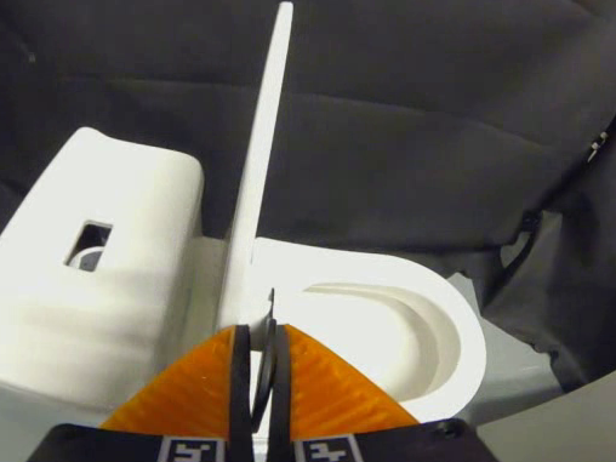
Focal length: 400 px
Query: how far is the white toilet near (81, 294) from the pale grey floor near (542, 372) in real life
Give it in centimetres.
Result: I'd say 145.8 centimetres.
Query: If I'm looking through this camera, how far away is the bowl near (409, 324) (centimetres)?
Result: 70.0 centimetres.
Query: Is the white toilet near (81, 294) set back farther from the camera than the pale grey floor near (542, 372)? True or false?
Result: false
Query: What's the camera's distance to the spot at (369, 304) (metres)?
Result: Somewhere near 0.685 metres.
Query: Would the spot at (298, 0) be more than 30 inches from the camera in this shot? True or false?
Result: false
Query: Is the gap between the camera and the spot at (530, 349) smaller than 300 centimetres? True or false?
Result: true
